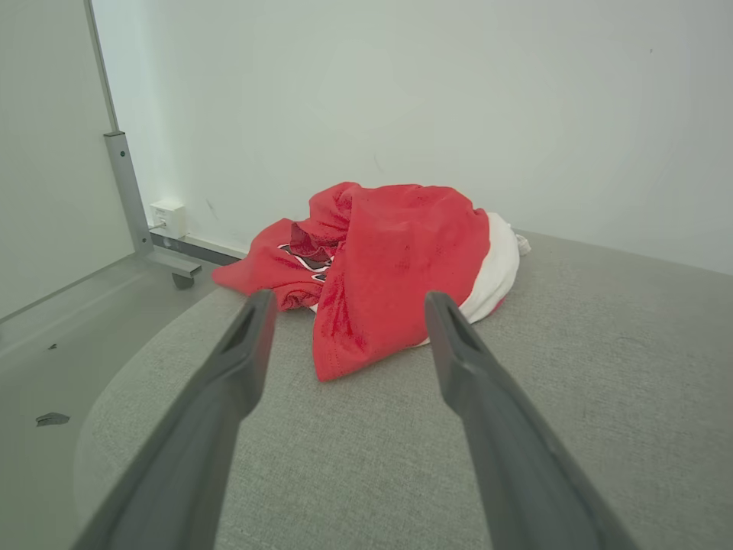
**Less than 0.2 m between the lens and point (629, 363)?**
Nope

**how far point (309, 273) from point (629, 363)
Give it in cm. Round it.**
26 cm

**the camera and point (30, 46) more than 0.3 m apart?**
Yep

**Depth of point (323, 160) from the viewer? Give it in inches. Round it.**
31 in

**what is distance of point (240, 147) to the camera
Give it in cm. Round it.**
85 cm

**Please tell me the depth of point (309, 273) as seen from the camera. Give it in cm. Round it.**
31 cm

